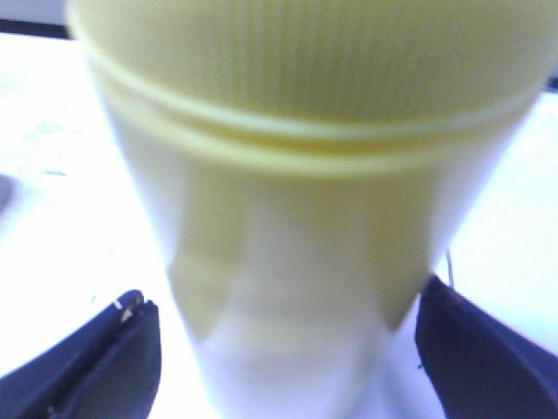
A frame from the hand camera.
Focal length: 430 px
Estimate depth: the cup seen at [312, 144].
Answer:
about 9.7cm
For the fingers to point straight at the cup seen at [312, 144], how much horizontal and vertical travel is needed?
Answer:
0.5cm right, then 4.8cm up
